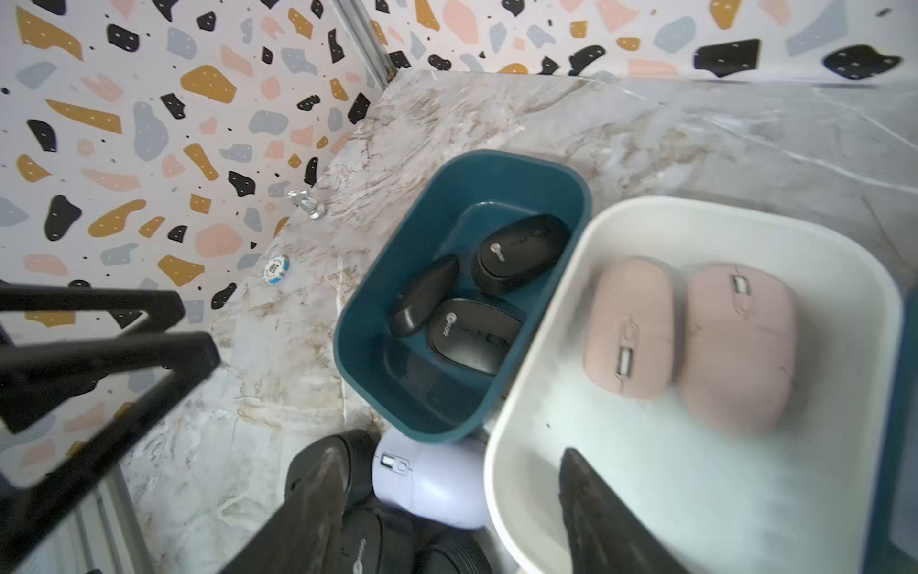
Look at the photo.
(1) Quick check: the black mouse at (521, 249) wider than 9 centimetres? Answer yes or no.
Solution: No.
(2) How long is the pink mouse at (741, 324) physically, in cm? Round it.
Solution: About 11 centimetres.
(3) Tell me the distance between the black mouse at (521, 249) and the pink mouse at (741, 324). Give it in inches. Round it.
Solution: About 6 inches.
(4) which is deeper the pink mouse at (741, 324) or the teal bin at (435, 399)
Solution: The teal bin.
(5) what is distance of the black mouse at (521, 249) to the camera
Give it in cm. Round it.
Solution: About 30 centimetres.
